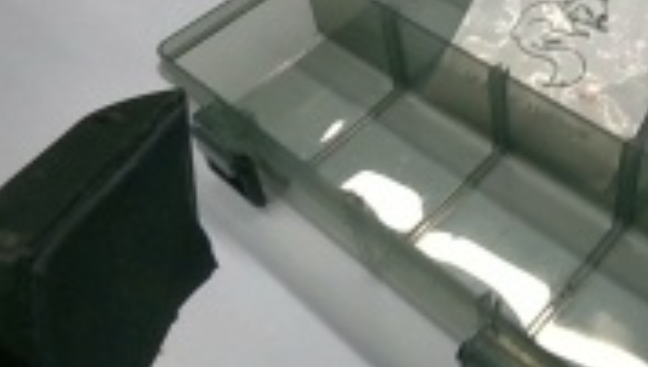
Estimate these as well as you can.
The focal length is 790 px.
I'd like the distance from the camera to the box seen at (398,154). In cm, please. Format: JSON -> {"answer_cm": 27.5}
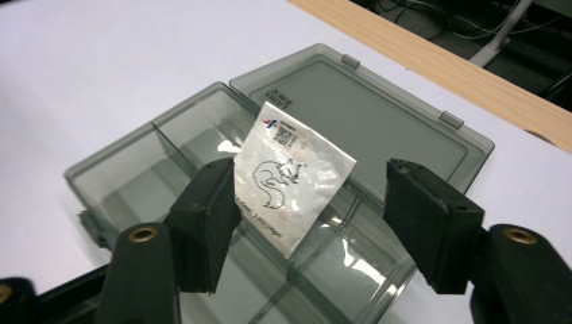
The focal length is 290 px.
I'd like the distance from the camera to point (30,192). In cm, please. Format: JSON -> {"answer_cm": 22.3}
